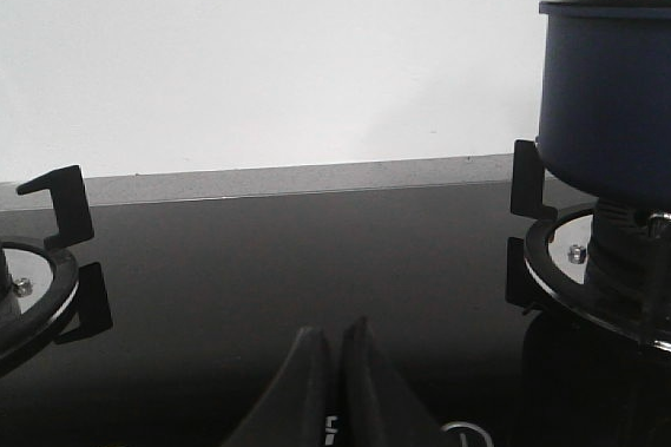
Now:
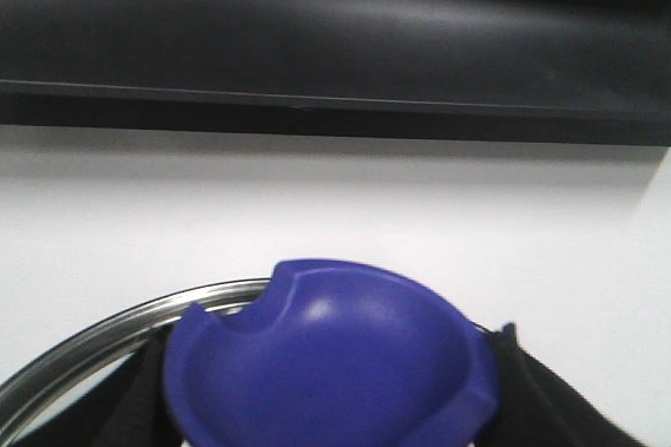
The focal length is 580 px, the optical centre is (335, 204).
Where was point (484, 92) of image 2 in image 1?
out of view
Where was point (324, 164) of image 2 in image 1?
out of view
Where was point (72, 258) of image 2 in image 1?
out of view
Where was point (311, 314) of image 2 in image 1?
out of view
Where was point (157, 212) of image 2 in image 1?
out of view
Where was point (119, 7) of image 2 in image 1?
out of view
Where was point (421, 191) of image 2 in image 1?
out of view
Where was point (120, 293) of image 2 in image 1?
out of view
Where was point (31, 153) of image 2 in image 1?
out of view
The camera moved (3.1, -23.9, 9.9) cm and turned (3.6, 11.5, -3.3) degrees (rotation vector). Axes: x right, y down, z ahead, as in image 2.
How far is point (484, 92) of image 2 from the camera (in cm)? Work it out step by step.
Same point in image 1: out of view, so can't triangulate
Depth ≈ 34.6 cm
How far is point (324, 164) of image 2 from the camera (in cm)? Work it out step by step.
Same point in image 1: out of view, so can't triangulate
Depth ≈ 40.2 cm
